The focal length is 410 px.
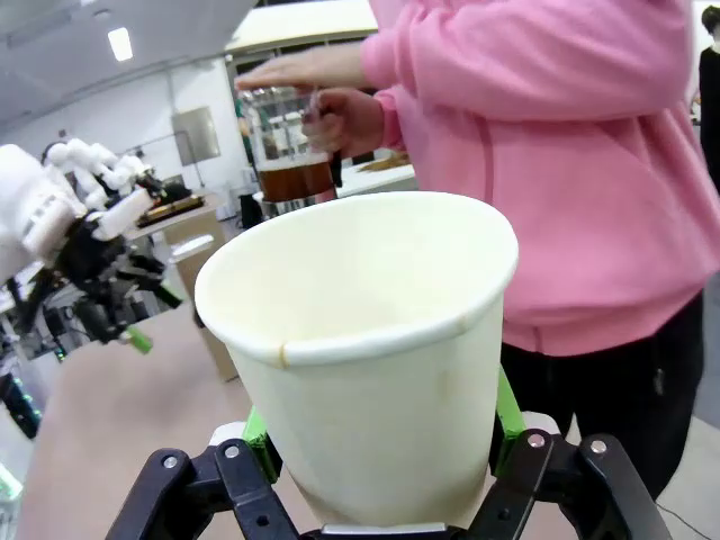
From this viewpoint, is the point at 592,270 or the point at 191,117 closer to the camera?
the point at 592,270

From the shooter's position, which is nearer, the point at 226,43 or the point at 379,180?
the point at 379,180

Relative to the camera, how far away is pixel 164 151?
548.1cm

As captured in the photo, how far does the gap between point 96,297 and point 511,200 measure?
18.05 inches

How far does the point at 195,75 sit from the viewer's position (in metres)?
5.378

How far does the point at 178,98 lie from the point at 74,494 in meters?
6.296

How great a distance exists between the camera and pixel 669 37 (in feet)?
0.585

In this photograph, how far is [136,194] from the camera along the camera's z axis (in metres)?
0.408

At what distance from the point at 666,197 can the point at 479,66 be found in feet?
0.617

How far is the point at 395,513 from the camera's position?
9.1 centimetres

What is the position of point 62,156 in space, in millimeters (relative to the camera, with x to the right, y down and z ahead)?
(-1451, -595, 1558)

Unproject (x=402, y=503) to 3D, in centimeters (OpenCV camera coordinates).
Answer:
(1.0, 5.5, 8.9)

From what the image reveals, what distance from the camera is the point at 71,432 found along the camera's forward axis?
0.491 meters

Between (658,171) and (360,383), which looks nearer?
(360,383)

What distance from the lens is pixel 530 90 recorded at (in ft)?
0.829

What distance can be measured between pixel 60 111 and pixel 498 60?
668.5 centimetres

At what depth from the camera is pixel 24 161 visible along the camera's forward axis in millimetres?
369
